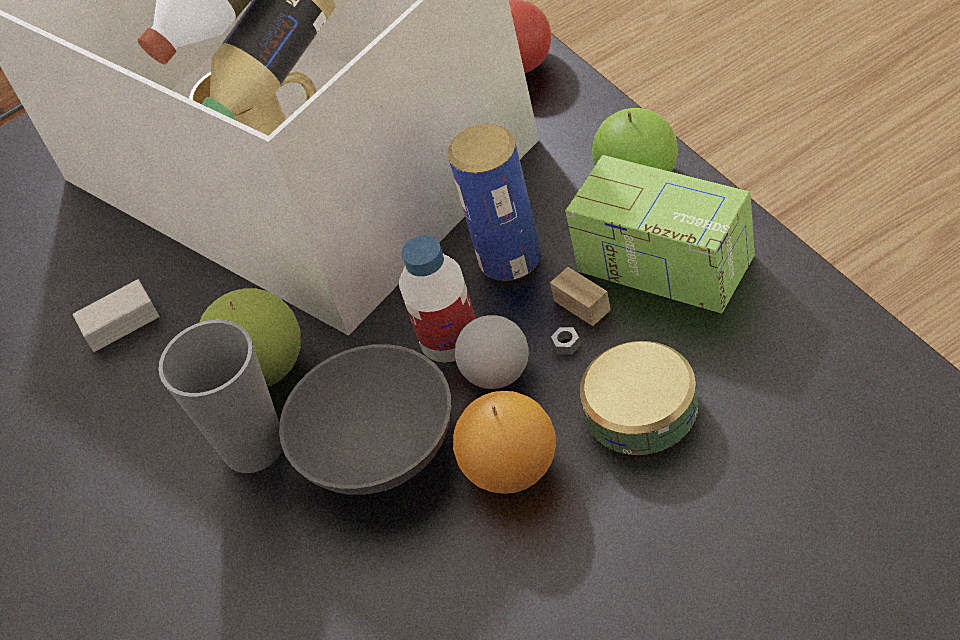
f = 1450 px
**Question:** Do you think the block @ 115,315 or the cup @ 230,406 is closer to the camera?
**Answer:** The cup.

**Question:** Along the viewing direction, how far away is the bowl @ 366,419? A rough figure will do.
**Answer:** Approx. 112cm.

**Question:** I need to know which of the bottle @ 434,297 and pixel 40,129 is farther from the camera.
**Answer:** Pixel 40,129.

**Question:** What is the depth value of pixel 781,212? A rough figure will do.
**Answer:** Approx. 238cm.

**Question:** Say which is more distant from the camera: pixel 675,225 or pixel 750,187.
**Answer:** Pixel 750,187.

